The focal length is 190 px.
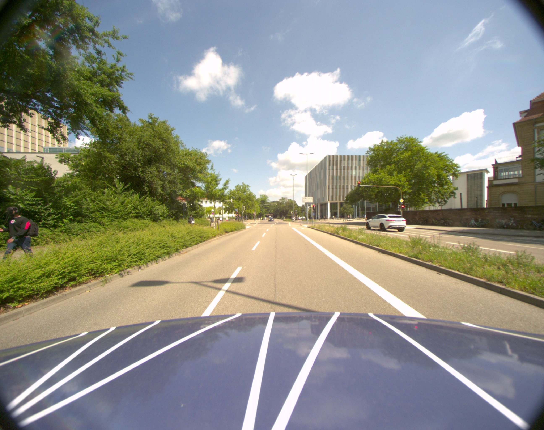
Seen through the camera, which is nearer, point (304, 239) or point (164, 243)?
point (164, 243)

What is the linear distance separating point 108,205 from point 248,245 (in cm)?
1011

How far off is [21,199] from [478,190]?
7580 cm

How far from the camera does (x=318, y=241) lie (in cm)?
1168

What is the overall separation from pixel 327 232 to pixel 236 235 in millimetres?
7925

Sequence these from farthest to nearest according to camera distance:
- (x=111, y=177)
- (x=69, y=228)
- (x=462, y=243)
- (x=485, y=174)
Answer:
(x=485, y=174), (x=111, y=177), (x=462, y=243), (x=69, y=228)

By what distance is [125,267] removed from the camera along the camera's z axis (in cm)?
532

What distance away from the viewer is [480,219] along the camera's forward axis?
21.4 metres

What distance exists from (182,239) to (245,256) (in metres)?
3.12

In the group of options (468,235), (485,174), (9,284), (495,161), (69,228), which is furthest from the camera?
(485,174)

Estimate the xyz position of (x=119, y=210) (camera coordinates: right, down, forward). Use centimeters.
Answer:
(-1087, -47, 1355)

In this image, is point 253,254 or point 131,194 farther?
point 131,194

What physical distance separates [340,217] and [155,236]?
77.2 meters

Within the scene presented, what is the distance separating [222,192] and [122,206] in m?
7.60

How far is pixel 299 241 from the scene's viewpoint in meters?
12.3

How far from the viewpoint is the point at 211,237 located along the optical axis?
1240 cm

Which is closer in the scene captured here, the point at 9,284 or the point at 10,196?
the point at 9,284

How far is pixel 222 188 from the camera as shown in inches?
628

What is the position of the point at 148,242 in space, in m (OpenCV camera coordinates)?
(-4.30, 0.88, 6.62)

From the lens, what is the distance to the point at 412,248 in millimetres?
7155

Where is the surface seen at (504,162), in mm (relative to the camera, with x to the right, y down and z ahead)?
(39749, -9335, 32810)

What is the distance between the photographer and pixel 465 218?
2313 cm

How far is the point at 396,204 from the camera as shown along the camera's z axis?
3829cm
